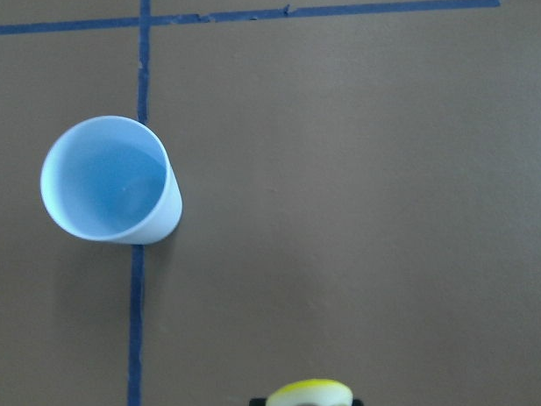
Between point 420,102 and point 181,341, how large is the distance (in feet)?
0.887

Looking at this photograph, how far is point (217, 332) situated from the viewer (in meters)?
0.298

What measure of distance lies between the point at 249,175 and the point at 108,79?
0.151 metres

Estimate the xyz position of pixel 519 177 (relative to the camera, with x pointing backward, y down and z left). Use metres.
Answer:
(-0.324, -0.020, -0.200)

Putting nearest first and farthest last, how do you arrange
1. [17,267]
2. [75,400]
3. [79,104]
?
[75,400], [17,267], [79,104]

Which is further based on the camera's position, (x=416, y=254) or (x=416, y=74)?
(x=416, y=74)

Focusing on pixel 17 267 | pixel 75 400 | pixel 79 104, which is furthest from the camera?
pixel 79 104

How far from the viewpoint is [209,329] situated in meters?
0.298

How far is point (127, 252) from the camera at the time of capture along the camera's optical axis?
1.026ft

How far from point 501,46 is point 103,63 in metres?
0.347

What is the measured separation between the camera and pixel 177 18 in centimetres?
36.4

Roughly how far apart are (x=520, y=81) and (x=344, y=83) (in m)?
0.150

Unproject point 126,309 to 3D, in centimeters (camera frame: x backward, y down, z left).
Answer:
(-30.2, 7.9, 10.7)

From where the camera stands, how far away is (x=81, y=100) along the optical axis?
13.61 inches

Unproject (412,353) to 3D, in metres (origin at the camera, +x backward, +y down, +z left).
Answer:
(-0.292, 0.109, -0.103)

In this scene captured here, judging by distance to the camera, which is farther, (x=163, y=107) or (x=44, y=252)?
(x=163, y=107)

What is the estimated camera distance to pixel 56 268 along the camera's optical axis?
31.0 centimetres

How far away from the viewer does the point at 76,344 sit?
0.972ft

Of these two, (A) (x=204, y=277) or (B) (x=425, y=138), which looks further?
(B) (x=425, y=138)

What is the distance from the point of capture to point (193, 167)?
0.329 meters

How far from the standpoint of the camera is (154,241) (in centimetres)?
30.8

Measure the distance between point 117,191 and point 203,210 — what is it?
6.8 centimetres

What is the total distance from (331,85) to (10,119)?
273mm
